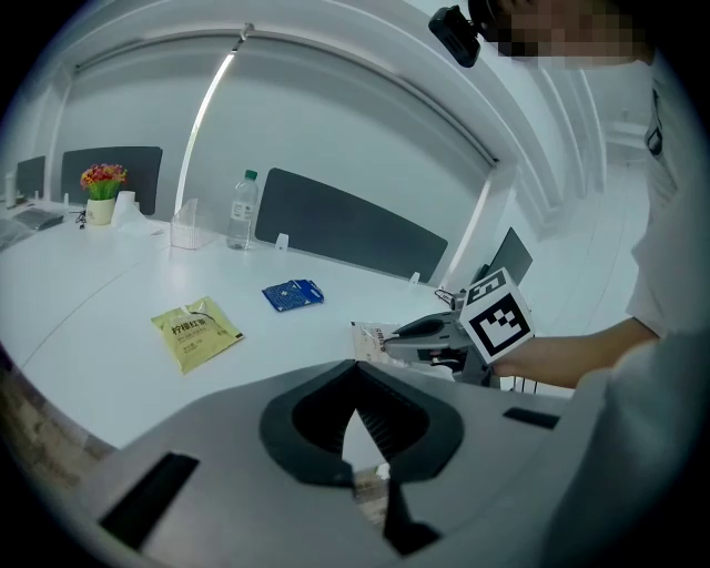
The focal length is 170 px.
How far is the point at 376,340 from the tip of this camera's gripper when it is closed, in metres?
0.170

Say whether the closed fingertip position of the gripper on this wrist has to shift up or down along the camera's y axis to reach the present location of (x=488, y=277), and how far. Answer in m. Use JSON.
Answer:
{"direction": "up", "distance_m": 0.056}

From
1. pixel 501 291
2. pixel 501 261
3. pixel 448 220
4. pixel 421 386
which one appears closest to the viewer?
pixel 421 386

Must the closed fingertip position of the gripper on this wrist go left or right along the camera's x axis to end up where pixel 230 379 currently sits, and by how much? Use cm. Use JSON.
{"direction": "left", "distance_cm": 14.1}

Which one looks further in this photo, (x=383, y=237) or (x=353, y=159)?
(x=353, y=159)

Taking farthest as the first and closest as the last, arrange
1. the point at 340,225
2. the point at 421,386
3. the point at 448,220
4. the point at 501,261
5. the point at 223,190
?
the point at 448,220 > the point at 501,261 > the point at 223,190 > the point at 340,225 > the point at 421,386

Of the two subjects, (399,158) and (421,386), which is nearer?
(421,386)

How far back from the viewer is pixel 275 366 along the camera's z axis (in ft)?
0.591

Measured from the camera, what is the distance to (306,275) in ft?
1.428

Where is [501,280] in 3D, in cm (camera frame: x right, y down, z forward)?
(16.3, 0.1, 15.1)

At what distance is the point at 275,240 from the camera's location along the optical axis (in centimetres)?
51.9

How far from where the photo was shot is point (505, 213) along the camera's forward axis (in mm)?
866

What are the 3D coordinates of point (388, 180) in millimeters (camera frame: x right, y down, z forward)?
(180, -524, 799)

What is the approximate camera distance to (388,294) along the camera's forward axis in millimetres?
522

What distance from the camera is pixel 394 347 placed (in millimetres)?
224

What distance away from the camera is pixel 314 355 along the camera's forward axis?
21.9 cm

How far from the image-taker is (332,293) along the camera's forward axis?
401 mm

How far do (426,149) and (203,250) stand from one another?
3.672 ft

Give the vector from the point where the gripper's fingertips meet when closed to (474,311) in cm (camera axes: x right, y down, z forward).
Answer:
(11.2, -2.2, 3.6)

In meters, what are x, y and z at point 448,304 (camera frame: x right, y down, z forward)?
(0.411, 0.109, 0.672)

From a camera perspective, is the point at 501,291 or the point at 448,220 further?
the point at 448,220

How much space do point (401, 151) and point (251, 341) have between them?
1015 mm

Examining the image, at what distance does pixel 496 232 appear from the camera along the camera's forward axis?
2.940ft

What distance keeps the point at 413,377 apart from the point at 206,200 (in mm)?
997

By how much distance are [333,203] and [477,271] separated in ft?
3.373

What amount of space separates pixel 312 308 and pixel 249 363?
0.160 m

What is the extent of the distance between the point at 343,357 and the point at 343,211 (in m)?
0.466
